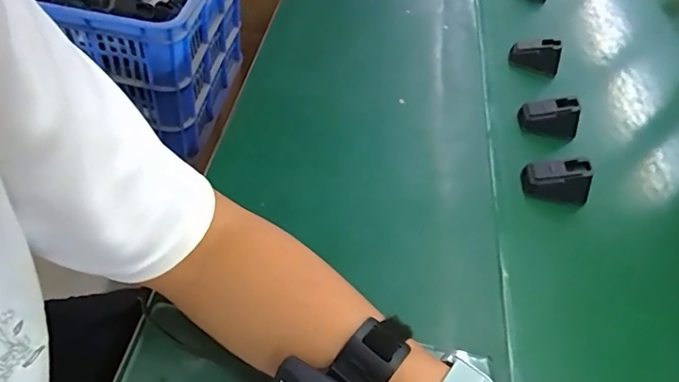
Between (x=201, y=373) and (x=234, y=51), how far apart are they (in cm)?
87.9

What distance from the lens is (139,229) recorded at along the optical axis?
31.0 centimetres

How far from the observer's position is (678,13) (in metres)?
0.949

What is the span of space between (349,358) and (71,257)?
182mm

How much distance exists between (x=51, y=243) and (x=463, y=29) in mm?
653

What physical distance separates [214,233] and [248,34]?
3.168ft

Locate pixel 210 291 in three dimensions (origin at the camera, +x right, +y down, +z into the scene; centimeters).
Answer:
(-9.1, 7.1, 35.6)

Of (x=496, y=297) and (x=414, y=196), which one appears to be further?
(x=414, y=196)

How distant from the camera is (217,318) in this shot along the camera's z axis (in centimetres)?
36.1

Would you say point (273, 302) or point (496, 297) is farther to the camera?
point (496, 297)

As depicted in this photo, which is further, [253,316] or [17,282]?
[253,316]

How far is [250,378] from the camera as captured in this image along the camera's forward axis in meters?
0.375

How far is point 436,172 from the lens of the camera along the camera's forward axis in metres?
0.558

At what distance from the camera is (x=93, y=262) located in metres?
0.312

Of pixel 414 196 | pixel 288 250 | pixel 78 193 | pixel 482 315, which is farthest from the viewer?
pixel 414 196

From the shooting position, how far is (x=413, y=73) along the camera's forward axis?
2.246 ft

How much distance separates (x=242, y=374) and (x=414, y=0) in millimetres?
633

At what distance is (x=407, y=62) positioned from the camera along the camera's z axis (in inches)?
27.75

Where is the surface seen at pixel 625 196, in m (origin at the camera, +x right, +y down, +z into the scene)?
(0.425, 0.008, 0.753)

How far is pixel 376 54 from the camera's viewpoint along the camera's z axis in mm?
716

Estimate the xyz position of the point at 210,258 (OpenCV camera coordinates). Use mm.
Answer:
(-90, 48, 356)

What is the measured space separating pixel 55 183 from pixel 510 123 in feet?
1.730

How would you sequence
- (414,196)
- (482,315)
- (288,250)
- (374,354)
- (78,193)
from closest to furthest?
(78,193), (374,354), (288,250), (482,315), (414,196)
